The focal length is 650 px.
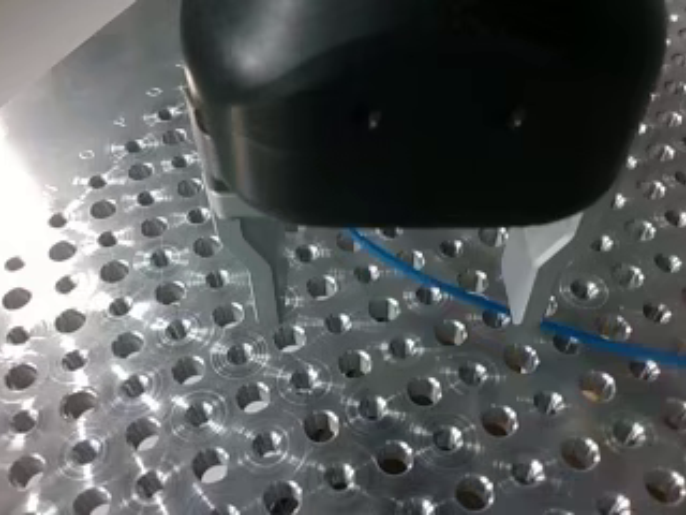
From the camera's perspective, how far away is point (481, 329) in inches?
7.15

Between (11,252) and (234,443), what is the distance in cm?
10.2

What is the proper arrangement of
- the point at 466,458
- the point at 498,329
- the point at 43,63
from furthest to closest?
the point at 43,63 > the point at 498,329 > the point at 466,458

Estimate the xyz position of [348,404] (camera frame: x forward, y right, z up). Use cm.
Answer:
(16.8, 0.1, -3.8)

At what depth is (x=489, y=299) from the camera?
188 mm

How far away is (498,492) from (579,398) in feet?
0.11

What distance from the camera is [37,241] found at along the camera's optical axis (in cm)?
21.0

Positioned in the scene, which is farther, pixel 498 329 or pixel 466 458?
pixel 498 329

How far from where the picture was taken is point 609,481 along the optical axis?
15.2cm

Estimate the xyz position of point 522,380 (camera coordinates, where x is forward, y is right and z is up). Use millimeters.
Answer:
(171, 47, -33)

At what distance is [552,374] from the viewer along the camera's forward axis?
0.563 ft

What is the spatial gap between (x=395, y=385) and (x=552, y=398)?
4.0 cm

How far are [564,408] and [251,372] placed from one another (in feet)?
0.27

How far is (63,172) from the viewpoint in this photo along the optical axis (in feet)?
0.76

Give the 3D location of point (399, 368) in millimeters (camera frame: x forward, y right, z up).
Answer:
(175, 15, -30)

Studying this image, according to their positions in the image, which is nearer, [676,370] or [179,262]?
[676,370]

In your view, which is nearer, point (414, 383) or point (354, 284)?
point (414, 383)

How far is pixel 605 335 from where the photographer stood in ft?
0.58

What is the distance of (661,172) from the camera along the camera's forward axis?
0.22 metres

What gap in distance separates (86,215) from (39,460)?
85mm

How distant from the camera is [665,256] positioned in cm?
19.6

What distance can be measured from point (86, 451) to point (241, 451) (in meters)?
0.04

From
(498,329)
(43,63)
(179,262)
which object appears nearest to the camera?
(498,329)
